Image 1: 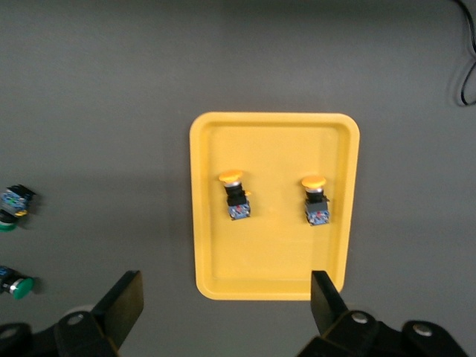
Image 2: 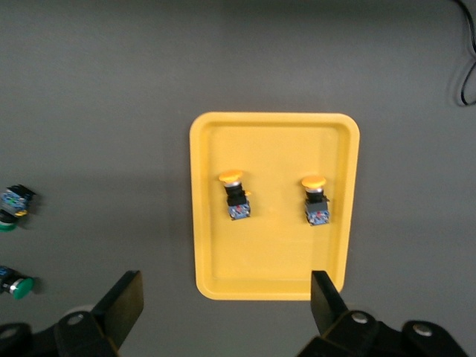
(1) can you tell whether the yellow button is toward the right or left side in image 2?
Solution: right
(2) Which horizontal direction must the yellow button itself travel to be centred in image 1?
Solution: left
